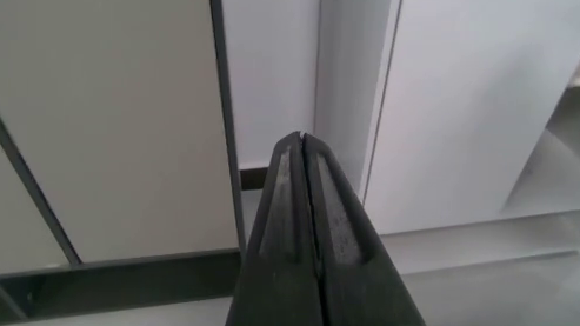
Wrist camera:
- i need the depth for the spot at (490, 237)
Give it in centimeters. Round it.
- About 76 centimeters
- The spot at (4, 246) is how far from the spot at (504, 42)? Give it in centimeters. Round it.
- About 69 centimeters
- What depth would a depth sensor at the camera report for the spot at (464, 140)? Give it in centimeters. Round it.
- About 53 centimeters
